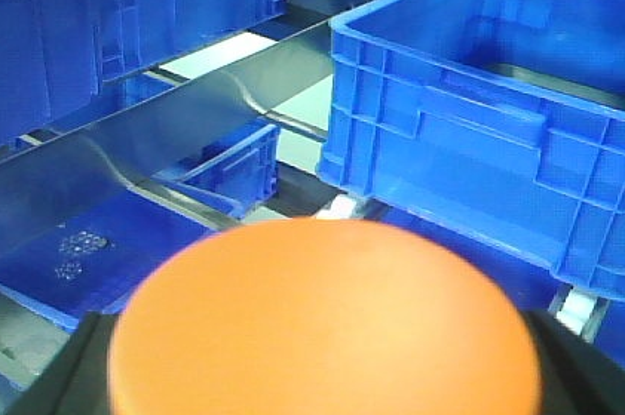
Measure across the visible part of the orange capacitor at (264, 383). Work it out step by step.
Physical size ≈ 4.7 cm
Endpoints: (109, 383), (539, 383)
Size in pixels = 539 - 109 = 430 px
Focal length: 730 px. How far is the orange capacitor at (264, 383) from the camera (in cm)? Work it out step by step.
Distance = focal length · physical size / size in pixels = 730 · 4.7 / 430 = 8.0 cm
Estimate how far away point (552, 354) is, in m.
0.102
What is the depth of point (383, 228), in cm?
10.3
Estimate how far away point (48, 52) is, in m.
0.729
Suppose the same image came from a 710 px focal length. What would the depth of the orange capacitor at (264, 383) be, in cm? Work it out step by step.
Distance = focal length · physical size / size in pixels = 710 · 4.7 / 430 = 7.8 cm
